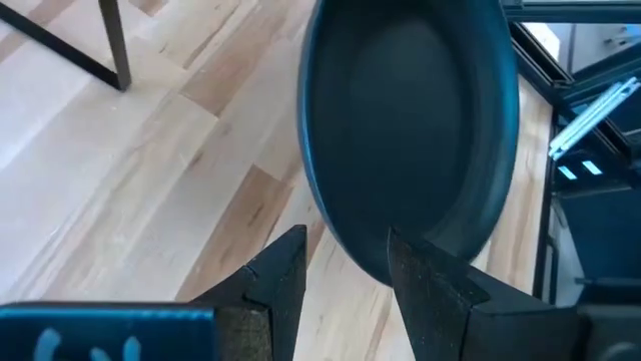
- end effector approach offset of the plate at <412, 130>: 11 cm
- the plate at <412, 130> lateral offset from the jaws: Right by 5 cm
